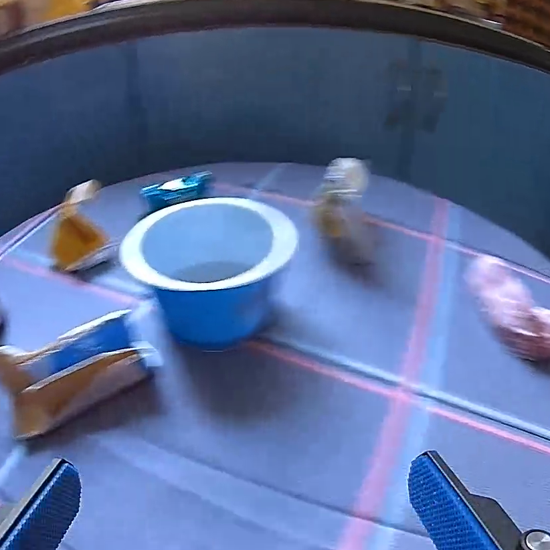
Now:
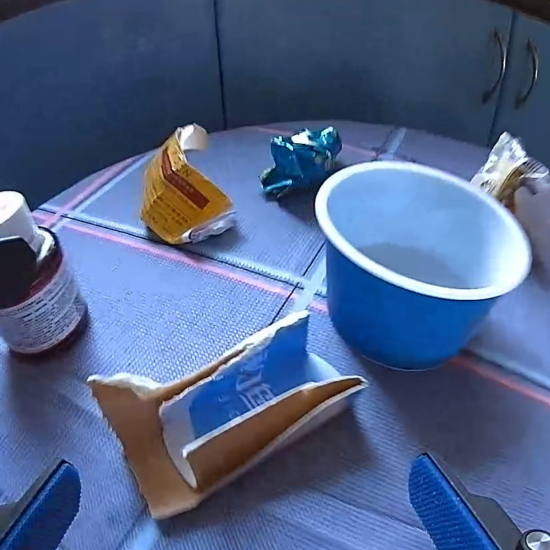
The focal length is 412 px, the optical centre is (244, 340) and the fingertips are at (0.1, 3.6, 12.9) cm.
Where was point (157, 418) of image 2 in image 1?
[20, 374]
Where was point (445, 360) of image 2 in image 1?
[237, 343]
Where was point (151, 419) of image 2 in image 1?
[18, 375]
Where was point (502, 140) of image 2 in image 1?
[336, 163]
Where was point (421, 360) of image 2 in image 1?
[218, 343]
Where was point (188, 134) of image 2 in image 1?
[84, 188]
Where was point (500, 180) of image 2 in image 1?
[322, 198]
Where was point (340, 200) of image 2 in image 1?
[156, 233]
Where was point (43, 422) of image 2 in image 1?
out of view
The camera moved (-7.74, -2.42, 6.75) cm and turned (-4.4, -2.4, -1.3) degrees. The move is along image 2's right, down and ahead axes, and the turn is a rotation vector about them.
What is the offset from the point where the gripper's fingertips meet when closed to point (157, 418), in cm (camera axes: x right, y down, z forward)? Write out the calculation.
Match in image 1: (20, 374)
Lens distortion: too large to triangulate
Depth by eye ≈ 12.8 cm
Right of the camera = (x − centre x) × depth ÷ focal length = (157 − 244) × 12.8 ÷ 412 = -2.7 cm
Down from the camera = (y − centre y) × depth ÷ focal length = (418 − 340) × 12.8 ÷ 412 = 2.4 cm
Offset = (right, down, depth) − fingertips = (-2.7, 2.4, 12.8) − (0.1, 3.6, 12.9) = (-2.8, -1.2, -0.1) cm
Would the fingertips close on that exact spot? maybe
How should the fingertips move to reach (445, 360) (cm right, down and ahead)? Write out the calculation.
Match in image 1: (237, 343)
Lens distortion: too large to triangulate
Depth by eye ≈ 15.8 cm
Right of the camera ≈ 8.4 cm
Down from the camera ≈ 0.8 cm
Offset = (right, down, depth) − fingertips = (8.4, 0.8, 15.8) − (0.1, 3.6, 12.9) = (8.3, -2.8, 2.9) cm
Would the fingertips close on that exact spot? no
